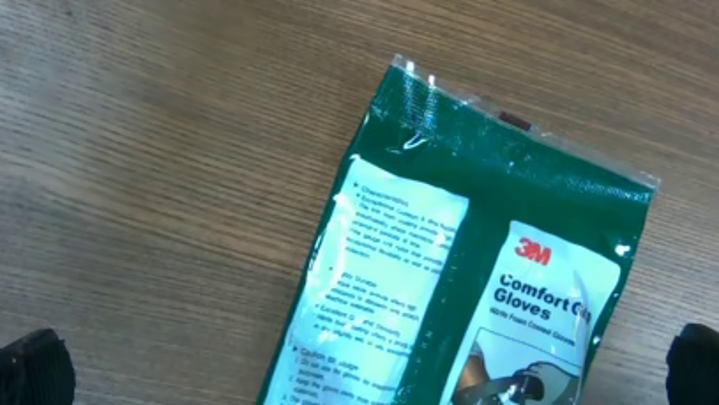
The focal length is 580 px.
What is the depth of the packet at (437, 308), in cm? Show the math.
True span ≈ 12.9 cm
Edges: (308, 262), (589, 364)
Apparent span = sqrt((589 - 308)^2 + (364 - 262)^2) = 299 px
Distance from the camera = focal length * true span / apparent span = 580 * 12.9 / 299 = 25.0 cm
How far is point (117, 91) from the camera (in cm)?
22.6
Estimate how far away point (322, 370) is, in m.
0.223
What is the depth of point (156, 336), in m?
0.224
